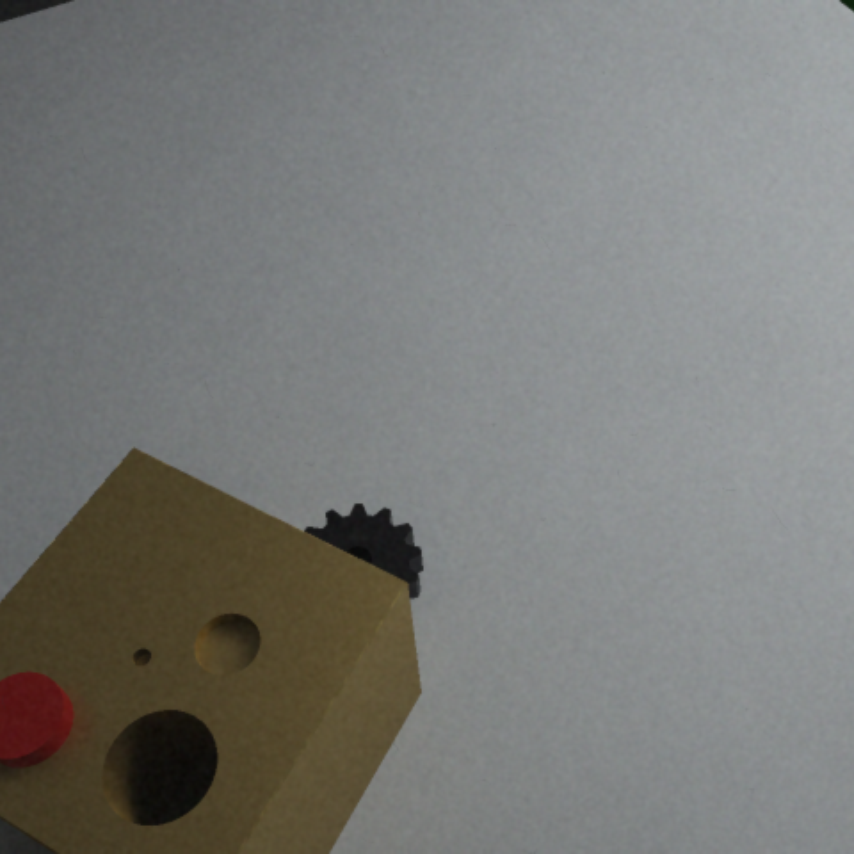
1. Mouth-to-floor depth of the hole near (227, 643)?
Around 0.2in.
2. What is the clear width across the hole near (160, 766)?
Around 1.0in.
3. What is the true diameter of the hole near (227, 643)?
Around 0.6in.
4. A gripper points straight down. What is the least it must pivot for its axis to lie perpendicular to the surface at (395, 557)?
Around 0 degrees.
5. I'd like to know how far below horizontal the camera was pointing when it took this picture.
Around 56 degrees.
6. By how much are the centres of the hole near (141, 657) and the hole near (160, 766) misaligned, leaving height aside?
Around 1.0in.
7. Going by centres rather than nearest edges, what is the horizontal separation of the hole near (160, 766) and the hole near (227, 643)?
Around 1.2in.
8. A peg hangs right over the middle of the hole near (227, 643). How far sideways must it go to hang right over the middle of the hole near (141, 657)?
Around 0.8in.
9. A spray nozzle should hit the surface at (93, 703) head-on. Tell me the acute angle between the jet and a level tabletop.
Around 90 degrees.
